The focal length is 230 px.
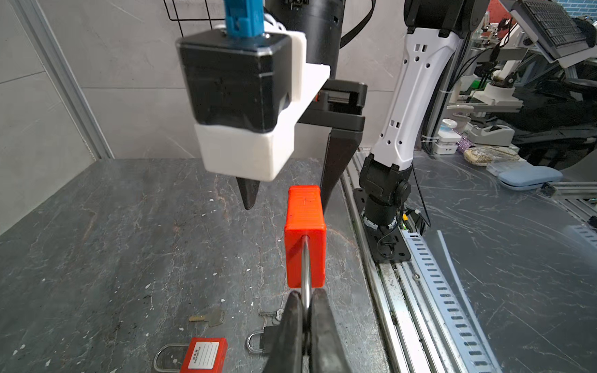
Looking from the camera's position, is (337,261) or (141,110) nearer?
(337,261)

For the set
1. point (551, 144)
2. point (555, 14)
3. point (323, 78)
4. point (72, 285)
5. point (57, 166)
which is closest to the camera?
point (323, 78)

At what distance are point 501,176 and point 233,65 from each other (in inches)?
30.00

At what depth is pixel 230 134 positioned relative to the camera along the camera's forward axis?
0.080 meters

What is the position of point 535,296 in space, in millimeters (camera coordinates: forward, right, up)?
(365, 388, -168)

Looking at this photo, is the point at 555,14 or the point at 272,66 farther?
the point at 555,14

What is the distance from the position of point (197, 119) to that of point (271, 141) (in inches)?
1.05

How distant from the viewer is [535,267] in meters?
0.405

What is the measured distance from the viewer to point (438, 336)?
329 mm

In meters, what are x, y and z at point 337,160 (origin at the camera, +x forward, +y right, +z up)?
(0.164, 0.028, 0.018)

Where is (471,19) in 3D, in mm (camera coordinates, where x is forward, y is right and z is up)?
(284, 229, 205)

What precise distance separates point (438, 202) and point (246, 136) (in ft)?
1.927

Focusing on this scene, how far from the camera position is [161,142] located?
29.30 inches

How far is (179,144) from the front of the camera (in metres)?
0.750

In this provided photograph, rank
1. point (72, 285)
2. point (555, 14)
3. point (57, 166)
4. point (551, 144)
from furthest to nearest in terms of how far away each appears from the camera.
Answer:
point (551, 144) → point (57, 166) → point (555, 14) → point (72, 285)

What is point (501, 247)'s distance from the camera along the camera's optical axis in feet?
1.438

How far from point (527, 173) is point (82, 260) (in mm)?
1017

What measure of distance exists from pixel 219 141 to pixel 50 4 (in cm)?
81.2

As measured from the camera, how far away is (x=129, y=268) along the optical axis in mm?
421

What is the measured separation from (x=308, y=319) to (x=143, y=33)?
75.1 centimetres

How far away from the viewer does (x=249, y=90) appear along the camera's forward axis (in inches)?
2.79

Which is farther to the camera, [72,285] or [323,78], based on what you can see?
[72,285]

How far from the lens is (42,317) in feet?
1.184
